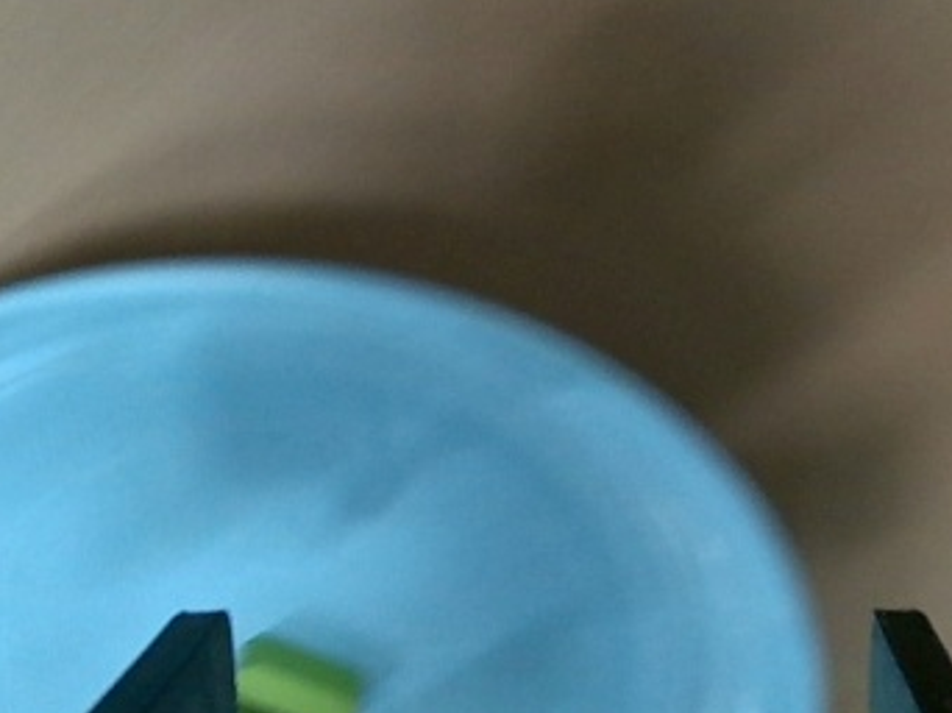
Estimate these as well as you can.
Along the gripper's pointing direction, how far is the fingertip plane from the blue plate at <644, 494>? 21 mm
The blue plate at <644, 494> is on the left or the right of the end effector? right
For alignment with the blue plate at <644, 494>, how much vertical motion in the tool frame does the gripper need? up: 15 mm
